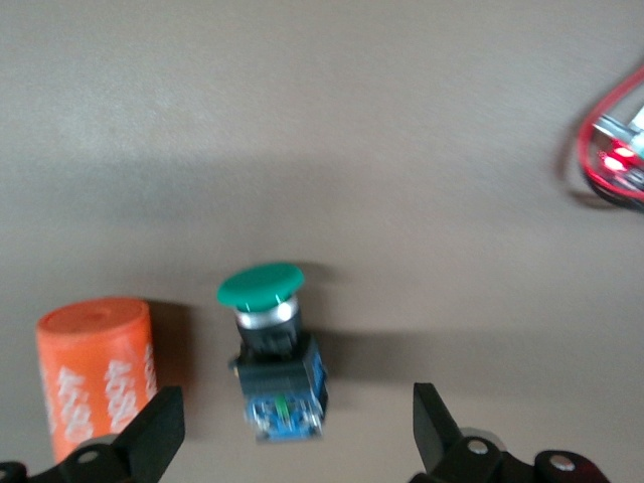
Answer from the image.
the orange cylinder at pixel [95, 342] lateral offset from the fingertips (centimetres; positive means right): -9
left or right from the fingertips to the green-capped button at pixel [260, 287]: left
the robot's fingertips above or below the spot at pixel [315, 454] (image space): above
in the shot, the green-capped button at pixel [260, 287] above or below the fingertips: above
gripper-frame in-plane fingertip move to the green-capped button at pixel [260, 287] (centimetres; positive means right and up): (-2, 4)
